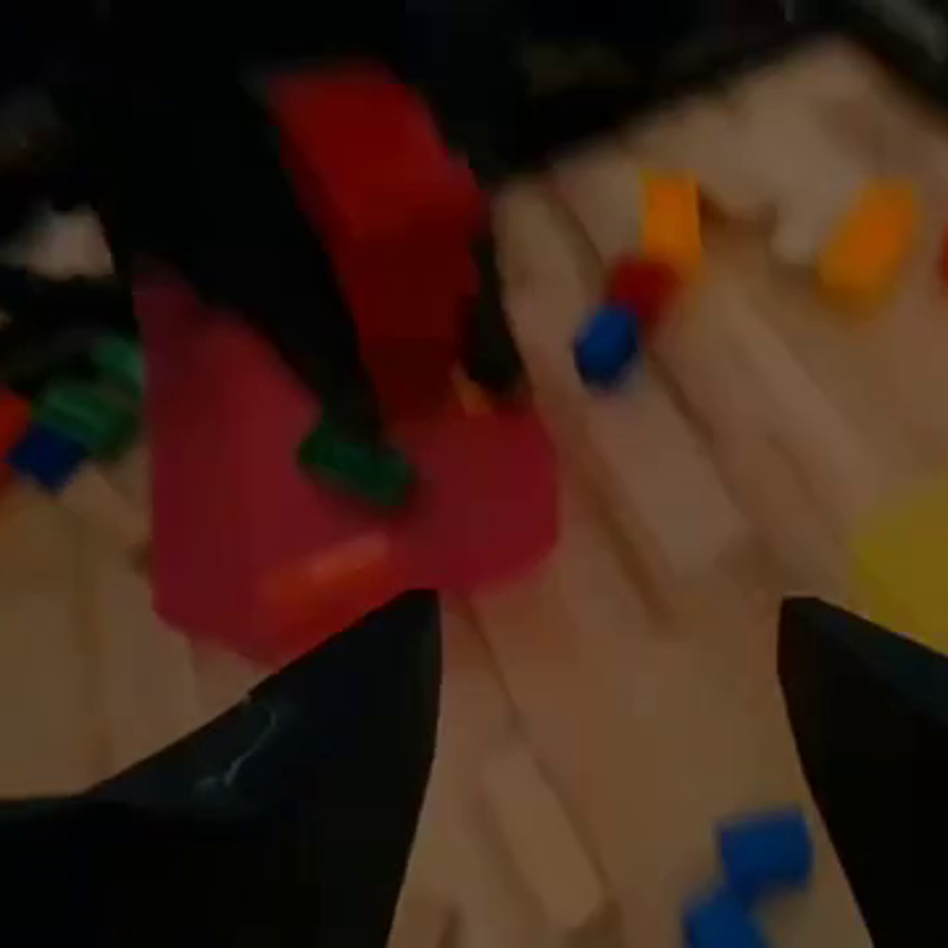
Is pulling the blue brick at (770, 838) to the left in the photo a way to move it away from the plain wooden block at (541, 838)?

no

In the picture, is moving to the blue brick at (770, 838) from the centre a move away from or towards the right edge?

towards

